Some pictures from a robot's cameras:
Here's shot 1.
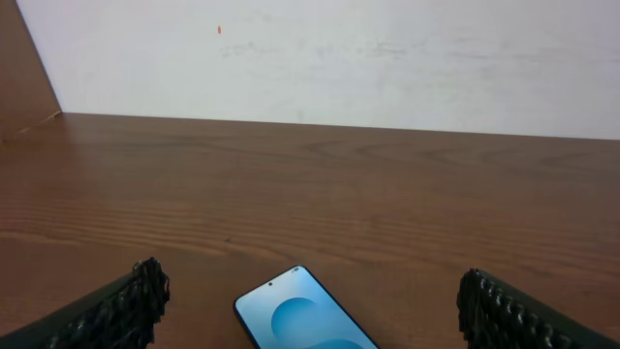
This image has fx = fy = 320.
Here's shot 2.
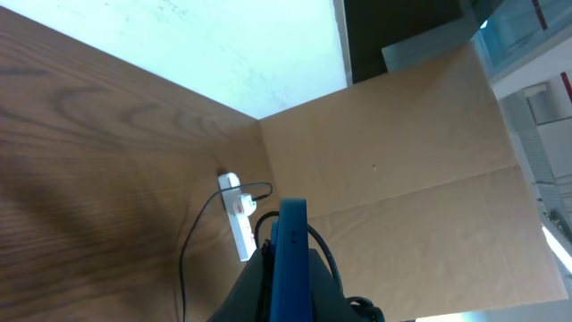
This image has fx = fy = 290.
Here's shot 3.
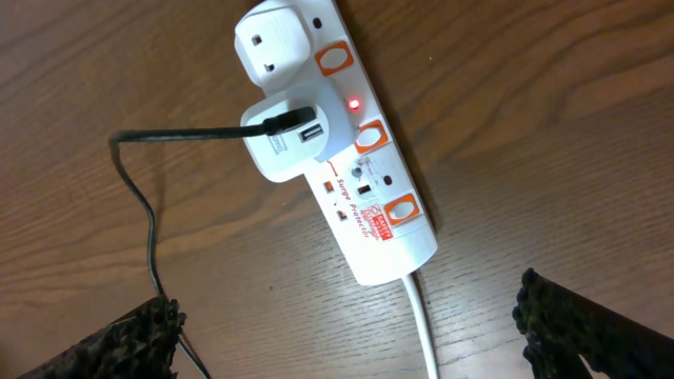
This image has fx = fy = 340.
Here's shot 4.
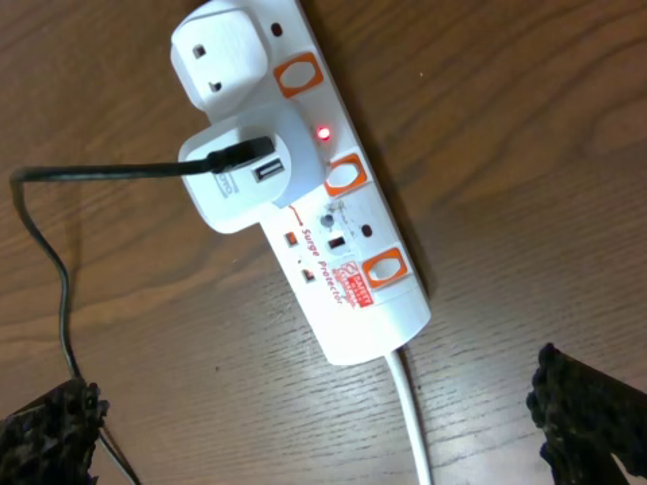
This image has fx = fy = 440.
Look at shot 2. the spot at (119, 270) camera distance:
36 cm.
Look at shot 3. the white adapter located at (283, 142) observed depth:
20 cm.
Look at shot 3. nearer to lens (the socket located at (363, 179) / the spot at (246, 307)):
The socket located at (363, 179).
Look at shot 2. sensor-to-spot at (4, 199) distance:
27 cm.
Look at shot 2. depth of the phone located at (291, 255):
8 cm.
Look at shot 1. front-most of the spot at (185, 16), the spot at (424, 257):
The spot at (424, 257).
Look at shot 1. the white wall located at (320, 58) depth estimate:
55 cm.
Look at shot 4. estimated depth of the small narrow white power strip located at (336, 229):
23 cm.
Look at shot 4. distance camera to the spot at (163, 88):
25 cm.
